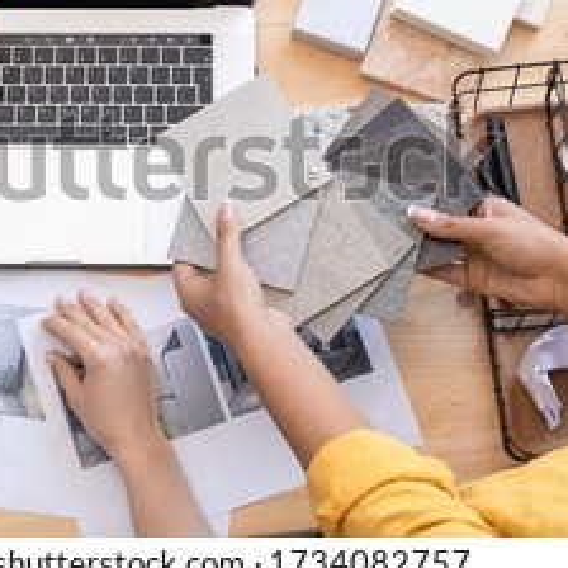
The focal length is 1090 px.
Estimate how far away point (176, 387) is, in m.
0.962
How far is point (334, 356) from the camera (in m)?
0.959
